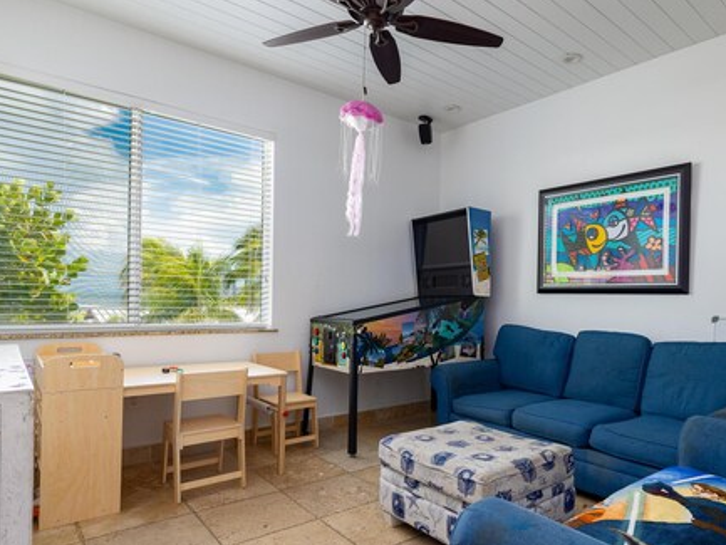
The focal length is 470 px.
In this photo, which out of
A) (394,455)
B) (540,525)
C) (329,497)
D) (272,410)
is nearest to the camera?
(540,525)

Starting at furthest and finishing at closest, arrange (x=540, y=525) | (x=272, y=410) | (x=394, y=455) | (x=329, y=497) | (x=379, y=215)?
(x=379, y=215), (x=272, y=410), (x=329, y=497), (x=394, y=455), (x=540, y=525)

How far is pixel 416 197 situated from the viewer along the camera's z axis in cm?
477

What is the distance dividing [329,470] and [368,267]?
75.1 inches

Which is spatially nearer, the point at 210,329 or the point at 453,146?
the point at 210,329

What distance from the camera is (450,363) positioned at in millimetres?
3536

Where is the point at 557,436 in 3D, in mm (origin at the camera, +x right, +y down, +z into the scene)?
(1159, 976, 2615)

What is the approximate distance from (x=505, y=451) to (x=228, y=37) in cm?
315

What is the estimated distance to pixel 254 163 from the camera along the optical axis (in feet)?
12.9

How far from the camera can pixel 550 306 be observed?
3752mm

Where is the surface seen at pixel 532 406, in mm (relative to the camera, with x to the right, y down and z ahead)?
(1118, 881, 2921)

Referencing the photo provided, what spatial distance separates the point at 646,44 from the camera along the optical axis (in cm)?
301

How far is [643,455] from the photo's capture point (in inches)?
87.3

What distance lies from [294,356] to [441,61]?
2.50 meters

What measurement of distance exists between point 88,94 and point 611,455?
383 centimetres

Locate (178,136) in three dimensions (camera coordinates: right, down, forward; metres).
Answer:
(-1.29, -0.96, 3.61)

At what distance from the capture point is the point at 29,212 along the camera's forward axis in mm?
3094

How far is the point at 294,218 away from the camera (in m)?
4.01

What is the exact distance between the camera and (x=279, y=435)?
3126 mm

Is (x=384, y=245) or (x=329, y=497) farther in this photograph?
(x=384, y=245)

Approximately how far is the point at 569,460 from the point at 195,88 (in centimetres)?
346

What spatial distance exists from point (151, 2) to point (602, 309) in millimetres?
3610
